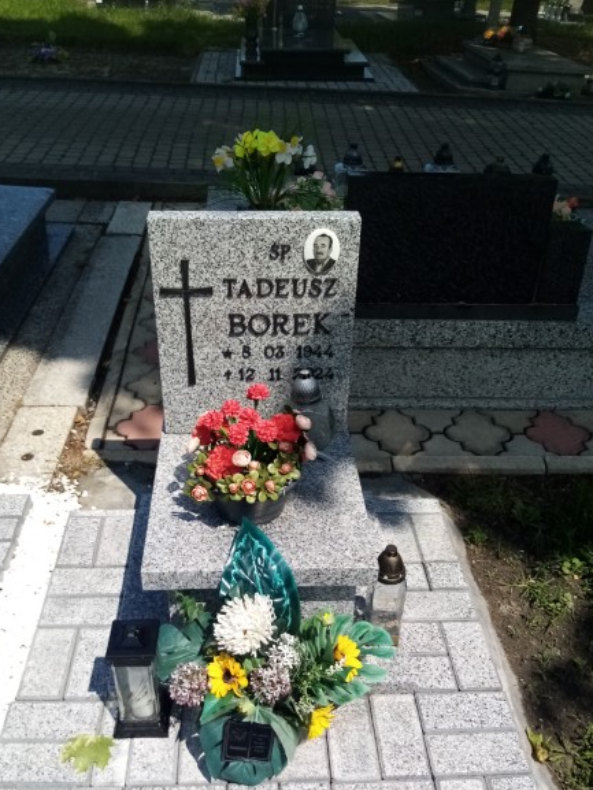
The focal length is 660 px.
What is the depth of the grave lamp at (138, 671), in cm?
140.0
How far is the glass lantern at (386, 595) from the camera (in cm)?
156.3
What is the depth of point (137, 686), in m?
1.34
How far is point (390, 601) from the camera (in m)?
1.52
